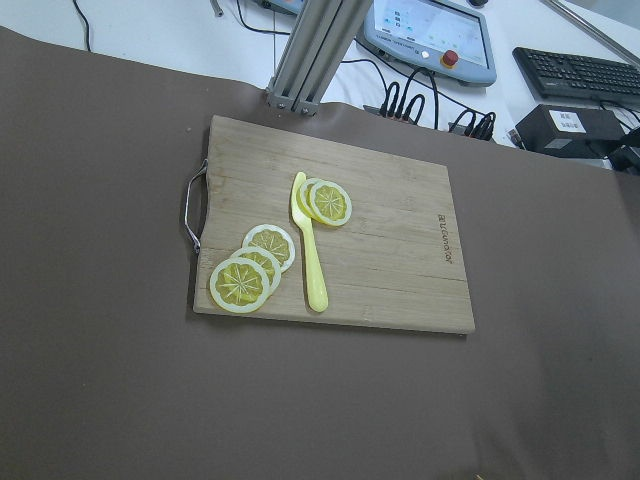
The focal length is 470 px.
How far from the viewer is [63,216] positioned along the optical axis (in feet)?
1.487

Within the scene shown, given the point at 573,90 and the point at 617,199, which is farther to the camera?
the point at 573,90

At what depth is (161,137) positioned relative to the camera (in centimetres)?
53.1

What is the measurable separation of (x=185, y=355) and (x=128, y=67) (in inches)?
13.83

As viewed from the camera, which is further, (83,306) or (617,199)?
(617,199)

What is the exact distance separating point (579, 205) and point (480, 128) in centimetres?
21.2

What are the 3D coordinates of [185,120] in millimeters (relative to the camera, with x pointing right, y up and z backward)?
(-160, 145, -552)

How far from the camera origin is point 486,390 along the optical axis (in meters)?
0.547

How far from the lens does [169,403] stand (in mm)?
418

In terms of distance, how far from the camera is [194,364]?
1.444 ft

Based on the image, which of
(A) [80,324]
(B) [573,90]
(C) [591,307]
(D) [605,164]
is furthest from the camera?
(B) [573,90]

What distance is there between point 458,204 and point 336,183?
0.199m

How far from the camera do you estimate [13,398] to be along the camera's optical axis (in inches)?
14.85

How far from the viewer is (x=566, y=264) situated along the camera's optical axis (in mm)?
690

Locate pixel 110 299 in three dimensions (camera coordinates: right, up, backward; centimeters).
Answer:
(-19.7, -5.3, -43.7)

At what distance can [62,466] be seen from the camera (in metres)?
0.370

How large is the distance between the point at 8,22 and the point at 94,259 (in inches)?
17.19

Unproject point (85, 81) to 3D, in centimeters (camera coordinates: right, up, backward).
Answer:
(-26.6, 18.3, -52.5)

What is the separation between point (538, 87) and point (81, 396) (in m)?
1.044

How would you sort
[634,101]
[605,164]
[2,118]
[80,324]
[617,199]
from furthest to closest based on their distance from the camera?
[634,101]
[605,164]
[617,199]
[2,118]
[80,324]

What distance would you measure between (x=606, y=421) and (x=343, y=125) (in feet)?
1.692

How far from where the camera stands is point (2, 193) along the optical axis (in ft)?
1.450

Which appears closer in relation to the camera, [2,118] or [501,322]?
[2,118]
